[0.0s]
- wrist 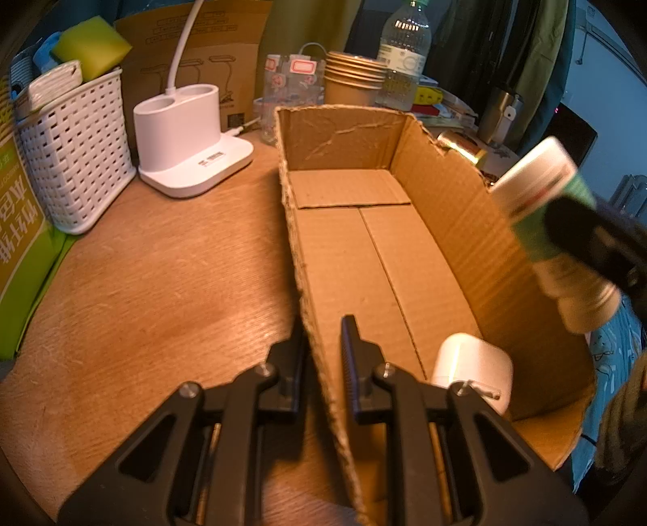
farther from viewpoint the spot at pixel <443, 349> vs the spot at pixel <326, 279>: The spot at pixel <326, 279>
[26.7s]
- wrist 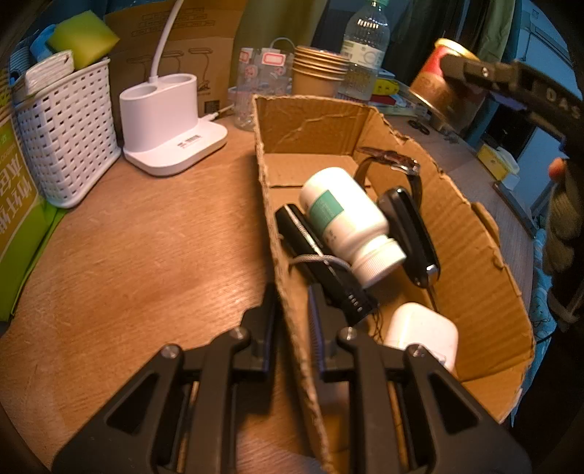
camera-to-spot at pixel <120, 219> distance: 14 cm
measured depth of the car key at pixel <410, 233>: 11 cm
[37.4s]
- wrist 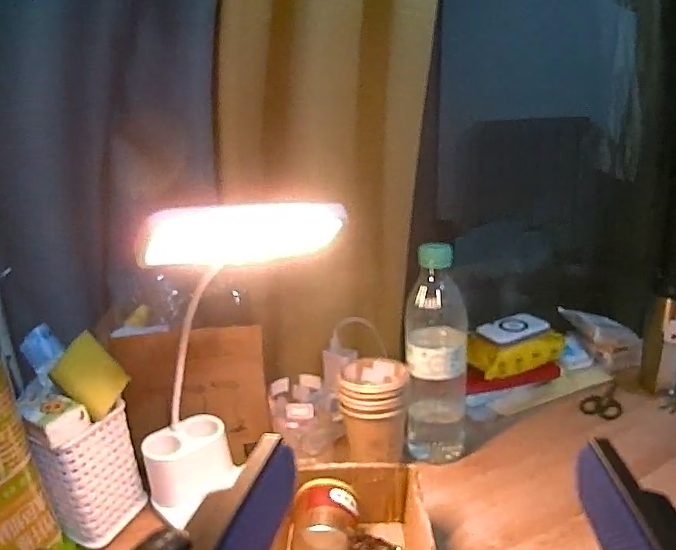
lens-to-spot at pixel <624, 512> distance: 7 cm
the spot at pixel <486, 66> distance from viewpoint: 73 cm
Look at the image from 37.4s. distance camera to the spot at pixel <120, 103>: 47 cm
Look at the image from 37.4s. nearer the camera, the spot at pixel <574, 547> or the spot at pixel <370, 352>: The spot at pixel <574, 547>
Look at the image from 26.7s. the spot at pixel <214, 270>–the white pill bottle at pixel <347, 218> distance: 9 cm
